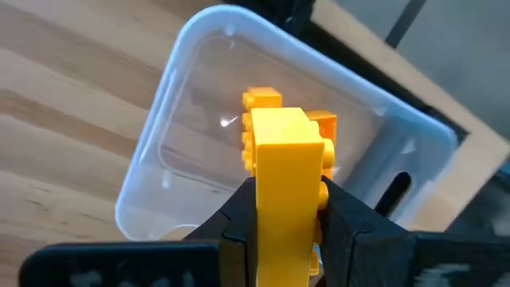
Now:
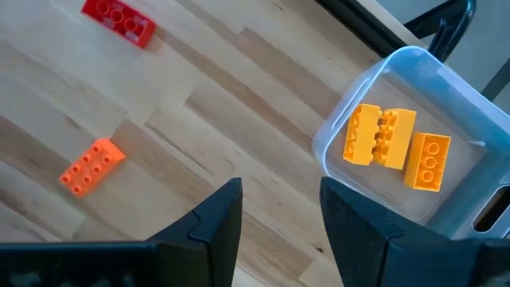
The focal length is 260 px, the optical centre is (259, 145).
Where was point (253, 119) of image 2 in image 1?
[46, 139]
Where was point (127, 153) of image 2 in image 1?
out of view
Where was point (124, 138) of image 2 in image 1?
out of view
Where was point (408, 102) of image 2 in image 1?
[280, 70]
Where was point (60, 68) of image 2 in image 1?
out of view
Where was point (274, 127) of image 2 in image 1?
[86, 144]
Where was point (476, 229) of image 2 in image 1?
hidden
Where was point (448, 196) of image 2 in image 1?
[347, 176]
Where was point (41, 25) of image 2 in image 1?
out of view
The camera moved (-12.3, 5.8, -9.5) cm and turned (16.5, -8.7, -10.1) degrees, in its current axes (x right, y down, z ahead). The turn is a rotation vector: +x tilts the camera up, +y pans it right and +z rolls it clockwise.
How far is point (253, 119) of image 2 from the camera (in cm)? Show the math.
In image 1: (46, 139)
Lens distortion: small
Without the rotation = (46, 139) rotated by (-16.5, 8.7, 10.1) degrees = (100, 180)
Parallax in x = 100 - 253 = -153 px
Pixels from centre = 100 - 259 = -159 px
Depth = (focal length × move right - pixels from centre × move ahead) / parallax = (260 × (-12.3) - (-159) × (-9.5)) / (-153) = (-3198 - 1510.5) / (-153) = -4708.5 / (-153) = 30.8 cm
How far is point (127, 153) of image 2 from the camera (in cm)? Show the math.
In image 1: out of view, so can't triangulate
Estimated depth ≈ 30.2 cm
